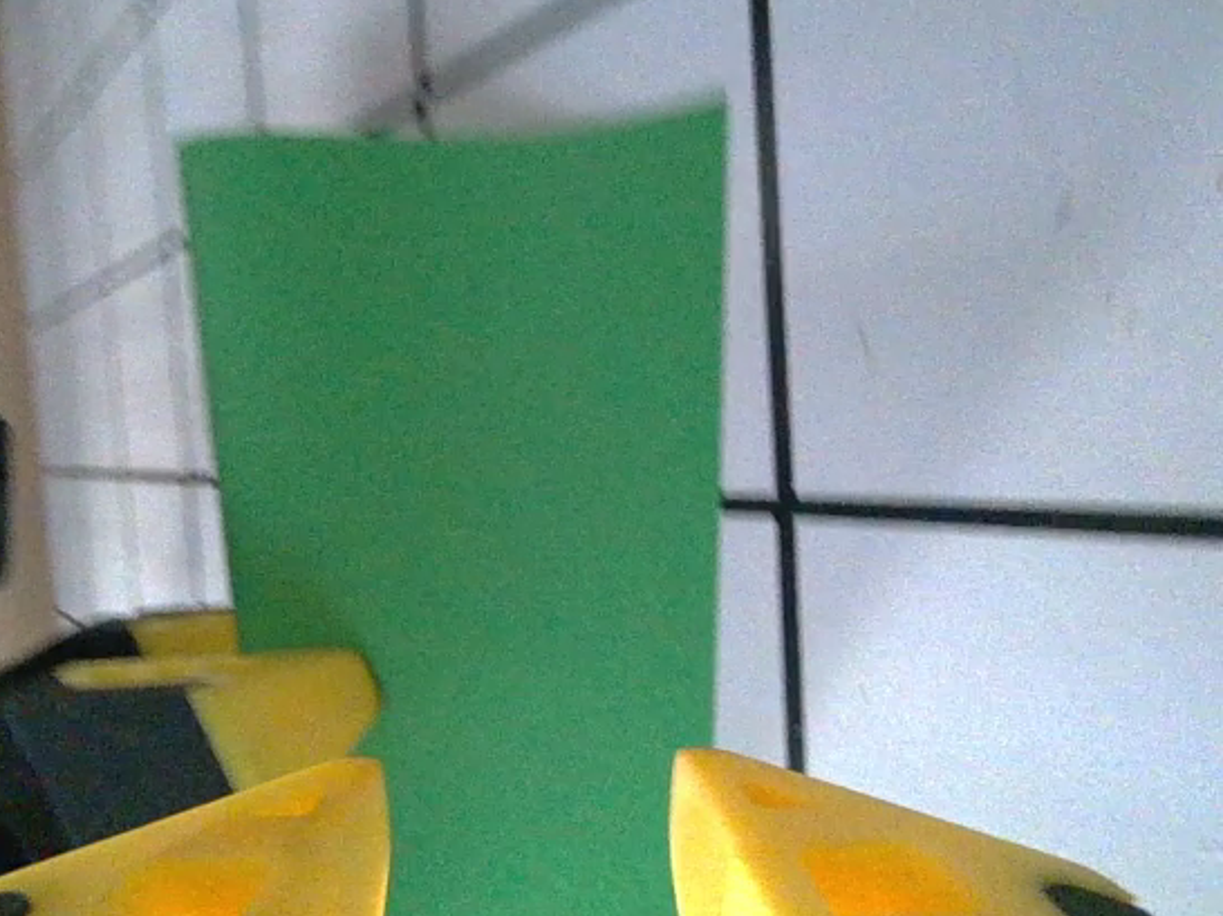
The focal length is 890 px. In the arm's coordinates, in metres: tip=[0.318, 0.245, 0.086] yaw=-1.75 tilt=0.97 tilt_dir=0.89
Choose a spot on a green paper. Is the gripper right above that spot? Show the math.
Green paper: pixel (464, 334)
Where the gripper would land: (893, 668)
Error right in the image ≈ -0.080 m
Error up in the image ≈ 0.059 m
Image right, in the arm's axes = (cos(yaw), sin(yaw)) = (cos(-1.75), sin(-1.75)) = (-0.178, -0.984)
Image up, in the arm's axes = (-sin(yaw), cos(yaw)) = (0.984, -0.178)
Move = error right · image right + error up · image up = -0.080 · (-0.178, -0.984) + 0.059 · (0.984, -0.178) = (0.072, 0.068) m
Target = tip + move = (0.318, 0.245) + (0.072, 0.068) = (0.390, 0.313) m
Distance to move = √(0.072² + 0.068²) = 0.099 m
Lined up (within 0.02 m)? 0.099 ≥ 0.02, so no
